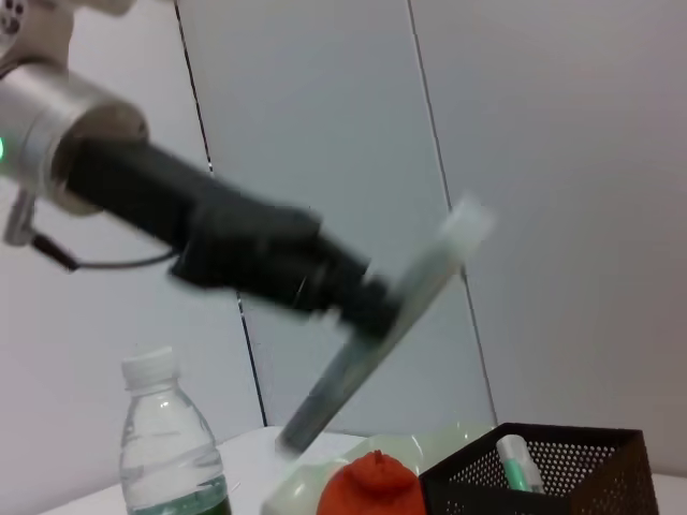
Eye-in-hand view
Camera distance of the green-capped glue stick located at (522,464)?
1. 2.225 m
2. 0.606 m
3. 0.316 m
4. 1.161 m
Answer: 3
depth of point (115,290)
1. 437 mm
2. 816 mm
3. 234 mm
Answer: 2
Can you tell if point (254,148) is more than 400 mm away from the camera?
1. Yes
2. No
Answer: 1
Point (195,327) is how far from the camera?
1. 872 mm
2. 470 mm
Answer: 1
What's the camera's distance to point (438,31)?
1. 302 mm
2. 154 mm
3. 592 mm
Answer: 3
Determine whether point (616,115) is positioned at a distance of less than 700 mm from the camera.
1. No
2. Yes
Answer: 2
